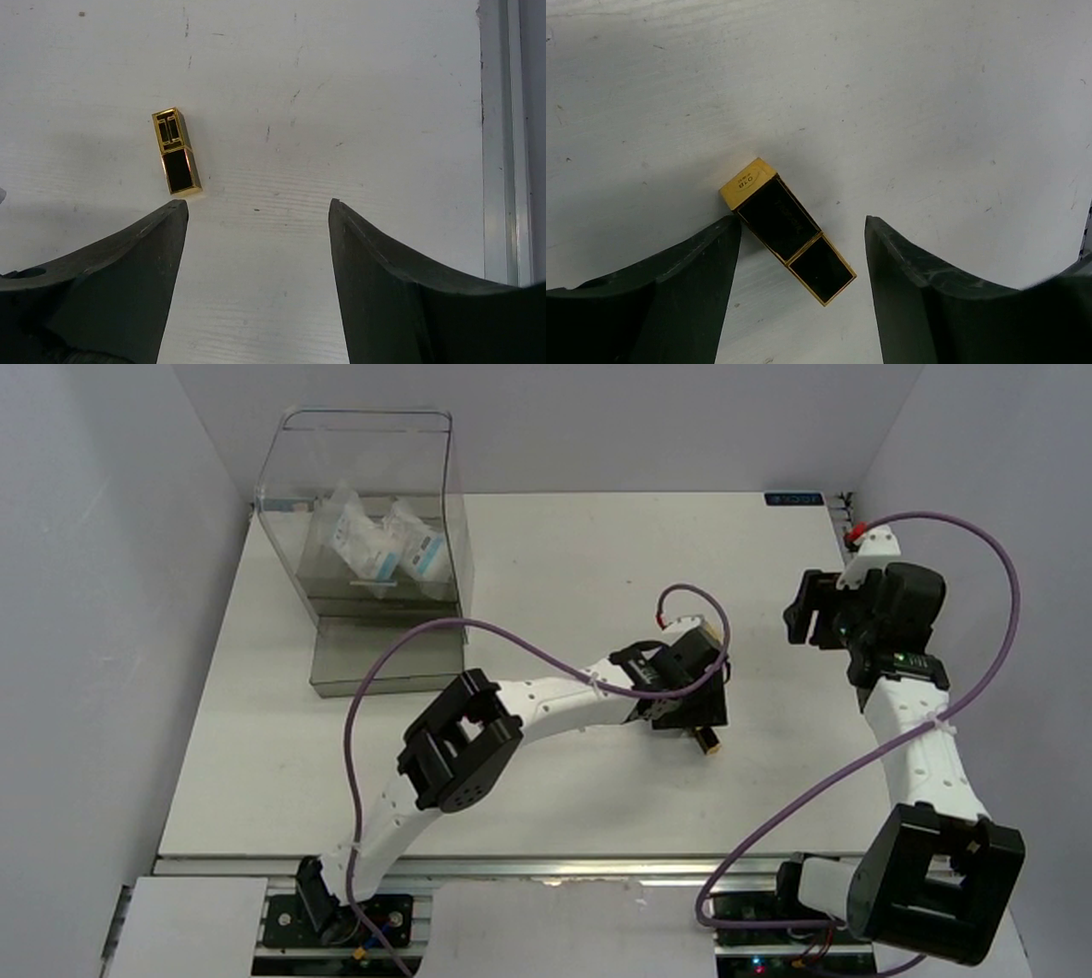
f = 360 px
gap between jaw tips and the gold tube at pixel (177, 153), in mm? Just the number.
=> 177
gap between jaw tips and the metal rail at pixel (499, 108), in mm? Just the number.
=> 281
